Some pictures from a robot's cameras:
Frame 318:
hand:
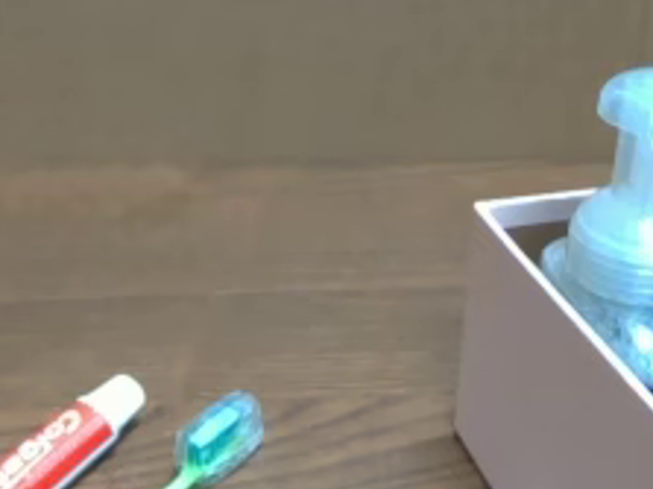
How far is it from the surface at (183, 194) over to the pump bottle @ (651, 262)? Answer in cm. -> roughly 36.0 centimeters
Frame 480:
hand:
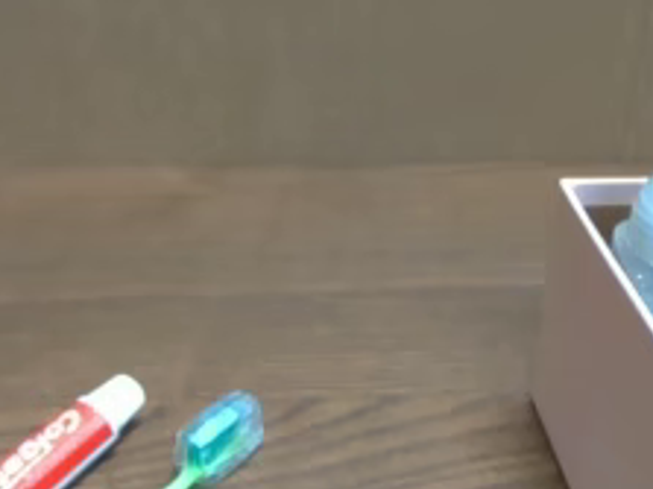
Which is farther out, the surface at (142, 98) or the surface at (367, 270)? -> the surface at (142, 98)
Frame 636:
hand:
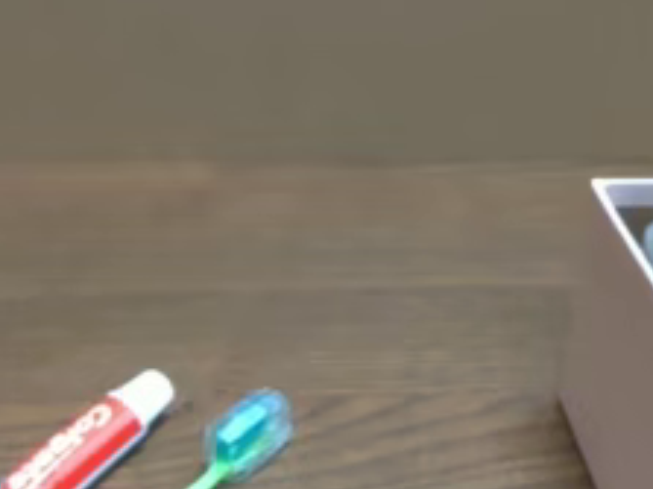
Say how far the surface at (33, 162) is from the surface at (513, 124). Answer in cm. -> roughly 30.8 centimeters
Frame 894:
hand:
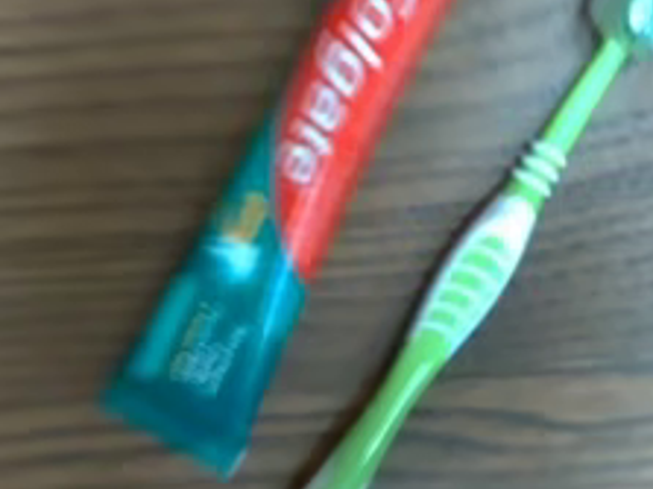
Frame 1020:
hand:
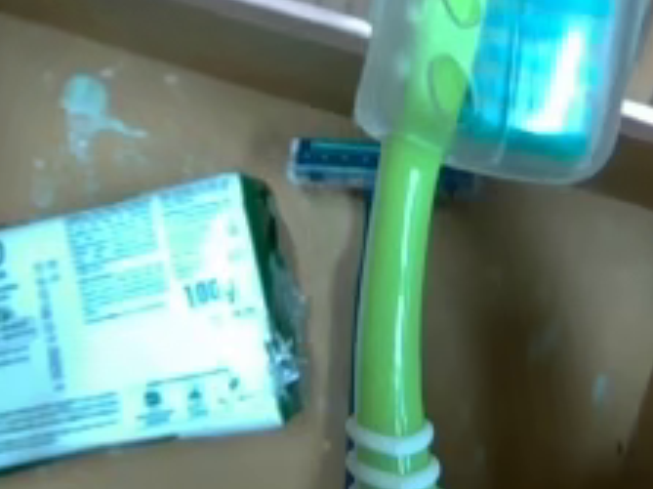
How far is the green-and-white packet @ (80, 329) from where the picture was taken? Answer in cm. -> roughly 21.1 centimeters
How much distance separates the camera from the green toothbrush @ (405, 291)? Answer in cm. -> roughly 8.2 centimeters
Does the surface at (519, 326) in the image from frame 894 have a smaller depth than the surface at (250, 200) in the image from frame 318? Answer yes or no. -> yes
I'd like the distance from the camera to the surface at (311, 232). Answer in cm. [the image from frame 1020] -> roughly 23.5 centimeters
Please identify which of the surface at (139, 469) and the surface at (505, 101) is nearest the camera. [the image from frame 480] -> the surface at (139, 469)
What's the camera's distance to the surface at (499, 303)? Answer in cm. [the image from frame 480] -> roughly 47.1 centimeters
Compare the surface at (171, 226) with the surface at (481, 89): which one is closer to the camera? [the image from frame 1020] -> the surface at (481, 89)
